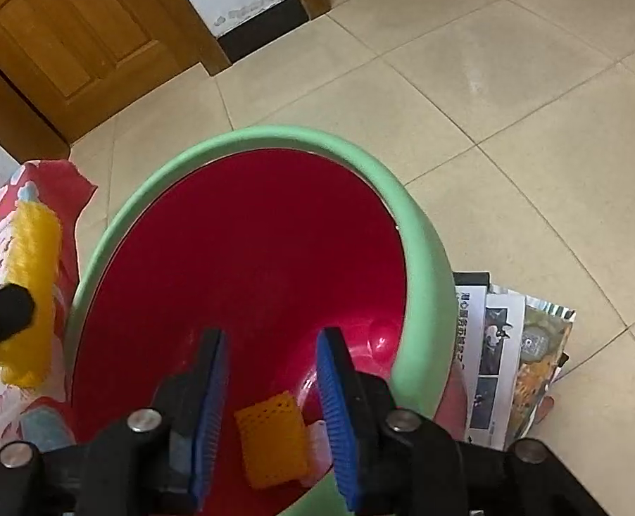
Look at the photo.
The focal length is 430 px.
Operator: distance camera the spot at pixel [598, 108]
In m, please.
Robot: The range from the camera to the spot at pixel [598, 108] is 0.784 meters.
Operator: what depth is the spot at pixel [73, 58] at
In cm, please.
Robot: Seen from the camera, the spot at pixel [73, 58] lies at a depth of 149.1 centimeters.
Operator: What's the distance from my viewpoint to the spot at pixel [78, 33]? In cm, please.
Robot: The z-distance from the camera to the spot at pixel [78, 33] is 141.5 centimeters.
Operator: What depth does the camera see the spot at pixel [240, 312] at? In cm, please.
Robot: In this image, the depth of the spot at pixel [240, 312] is roughly 36.0 centimeters.
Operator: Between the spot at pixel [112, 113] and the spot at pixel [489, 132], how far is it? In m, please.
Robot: The direct distance between the spot at pixel [489, 132] and the spot at pixel [112, 113] works out to 1.618 meters.
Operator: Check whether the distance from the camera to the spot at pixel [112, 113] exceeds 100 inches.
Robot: No
